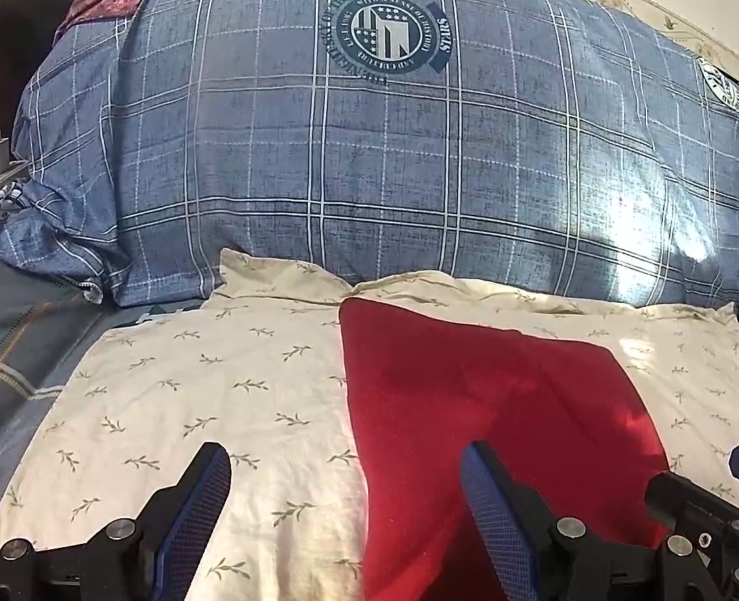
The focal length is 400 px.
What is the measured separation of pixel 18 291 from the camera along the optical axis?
12.35 inches

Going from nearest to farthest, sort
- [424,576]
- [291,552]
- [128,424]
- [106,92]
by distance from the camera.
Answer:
[424,576] < [291,552] < [128,424] < [106,92]

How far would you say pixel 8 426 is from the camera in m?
0.24

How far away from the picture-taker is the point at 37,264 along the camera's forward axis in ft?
1.13

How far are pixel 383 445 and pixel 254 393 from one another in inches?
5.45

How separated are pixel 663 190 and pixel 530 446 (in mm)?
454

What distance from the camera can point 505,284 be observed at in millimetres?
477

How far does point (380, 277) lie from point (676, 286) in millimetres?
428

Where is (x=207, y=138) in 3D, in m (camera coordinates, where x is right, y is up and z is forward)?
(-0.185, 0.194, 0.423)

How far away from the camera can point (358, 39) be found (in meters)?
0.41

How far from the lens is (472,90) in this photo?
428mm

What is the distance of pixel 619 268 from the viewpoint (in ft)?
1.51

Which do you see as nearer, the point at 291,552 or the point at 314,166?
the point at 291,552

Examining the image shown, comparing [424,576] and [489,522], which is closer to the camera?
[489,522]

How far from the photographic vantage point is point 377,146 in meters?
0.44

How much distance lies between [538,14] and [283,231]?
1.471ft

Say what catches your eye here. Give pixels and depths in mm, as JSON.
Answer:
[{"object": "cream leaf-print pillow", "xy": [222, 405], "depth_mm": 276}]

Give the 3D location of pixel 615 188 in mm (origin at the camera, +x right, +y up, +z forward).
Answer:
(317, 151, 441)
